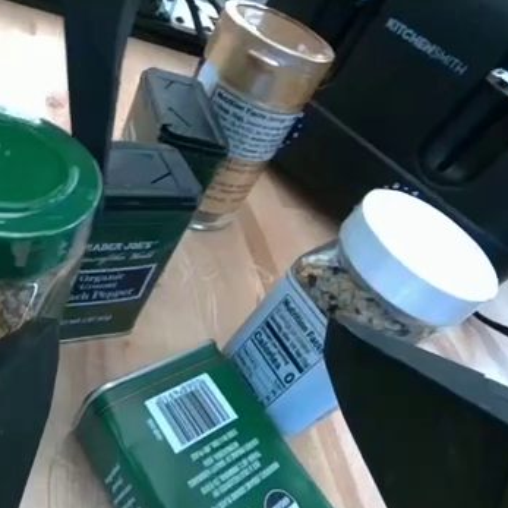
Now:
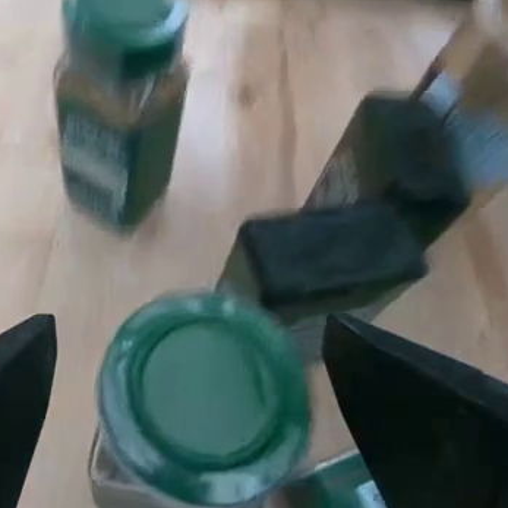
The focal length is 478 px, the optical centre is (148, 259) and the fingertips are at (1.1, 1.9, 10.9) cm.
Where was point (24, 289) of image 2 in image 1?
out of view
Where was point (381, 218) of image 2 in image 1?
[159, 148]
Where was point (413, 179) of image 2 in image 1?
[185, 128]
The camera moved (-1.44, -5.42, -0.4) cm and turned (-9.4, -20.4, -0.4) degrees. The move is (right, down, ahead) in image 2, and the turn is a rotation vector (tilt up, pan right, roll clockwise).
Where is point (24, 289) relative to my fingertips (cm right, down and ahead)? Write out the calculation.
Same point in image 1: out of view, so can't triangulate
Depth ≈ 22.4 cm
Right of the camera = (x − centre x) × depth ÷ focal length = (24 − 148) × 22.4 ÷ 478 = -5.8 cm
Down from the camera = (y − centre y) × depth ÷ focal length = (289 − 259) × 22.4 ÷ 478 = 1.4 cm
Offset = (right, down, depth) − fingertips = (-5.8, 1.4, 22.4) − (1.1, 1.9, 10.9) = (-6.9, -0.5, 11.5) cm
Is that point where the fingertips would close? no
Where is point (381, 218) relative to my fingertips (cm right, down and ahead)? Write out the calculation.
Same point in image 1: (159, 148)
Lens distortion: small
Corrected for the turn = (159, 148) rotated by (9.4, 20.4, 0.4) degrees = (346, 49)
Disparity in y = 49 − 218 = -169 px
Pixels from centre = 49 − 259 = -210 px
Depth = (focal length × move down − pixels from centre × move ahead) ÷ disparity = (478 × (-5.42) − (-210) × (-0.4)) ÷ (-169) = (-2590.76 − 84) ÷ (-169) = -2674.76 ÷ (-169) = 15.8 cm
Right of the camera = (x − centre x) × depth ÷ focal length = (381 − 148) × 15.8 ÷ 478 = 7.7 cm
Down from the camera = (y − centre y) × depth ÷ focal length = (218 − 259) × 15.8 ÷ 478 = -1.4 cm
Offset = (right, down, depth) − fingertips = (7.7, -1.4, 15.8) − (1.1, 1.9, 10.9) = (6.6, -3.3, 4.9) cm
Is that point where the fingertips would close? no
